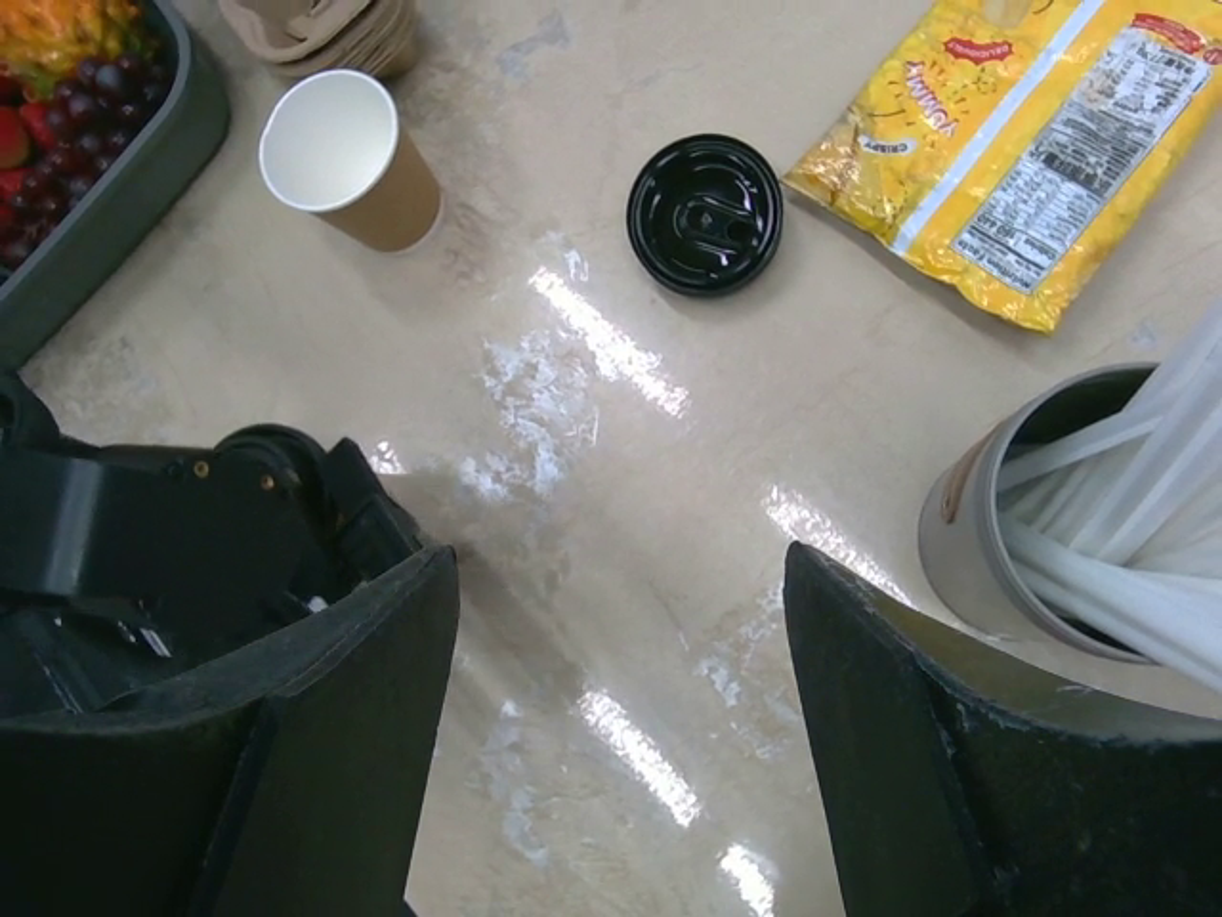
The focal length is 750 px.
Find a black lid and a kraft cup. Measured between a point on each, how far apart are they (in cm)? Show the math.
Black lid: at (707, 195), depth ≈ 44.4 cm
Kraft cup: at (340, 161), depth ≈ 43.8 cm
Offset in the image plane ≈ 21.7 cm
Depth offset = 44.4 - 43.8 = 0.6 cm
Total distance = √(offset in the image plane² + depth offset²) = √(21.7² + 0.6²) = 21.7 cm
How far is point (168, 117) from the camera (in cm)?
49.6
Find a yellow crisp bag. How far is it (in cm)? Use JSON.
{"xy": [1007, 144], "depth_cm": 40.7}
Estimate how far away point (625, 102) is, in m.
0.493
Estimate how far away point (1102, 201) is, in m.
0.388
